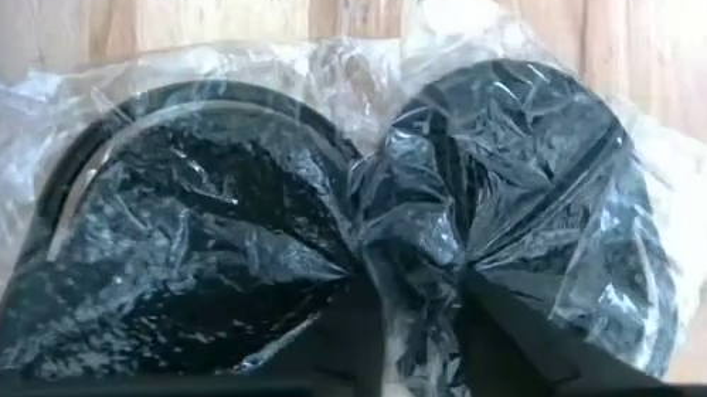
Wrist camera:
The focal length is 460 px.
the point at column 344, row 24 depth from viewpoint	11 cm
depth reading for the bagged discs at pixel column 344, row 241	10 cm
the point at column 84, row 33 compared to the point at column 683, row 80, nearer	The point at column 84, row 33
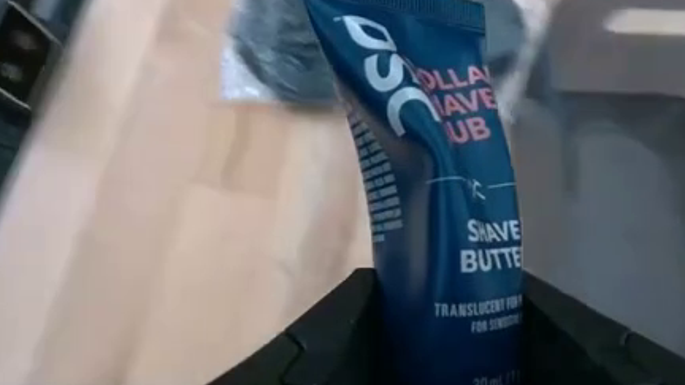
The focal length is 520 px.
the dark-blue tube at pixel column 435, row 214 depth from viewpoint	8 cm
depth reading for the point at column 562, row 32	24 cm
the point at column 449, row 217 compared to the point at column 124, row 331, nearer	The point at column 449, row 217
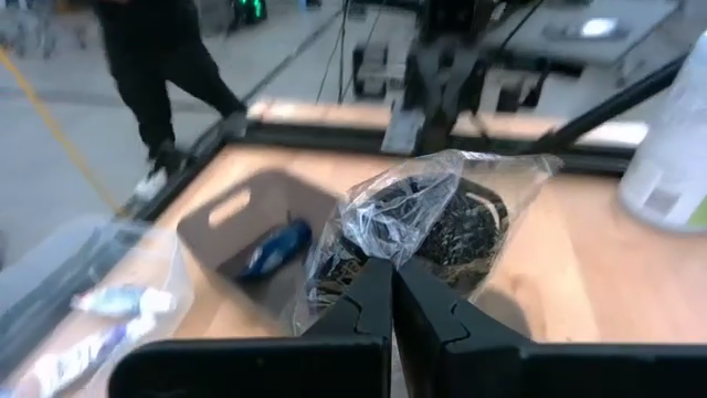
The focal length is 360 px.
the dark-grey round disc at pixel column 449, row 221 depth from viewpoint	12 cm
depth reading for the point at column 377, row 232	11 cm
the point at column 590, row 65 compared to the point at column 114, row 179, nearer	The point at column 590, row 65
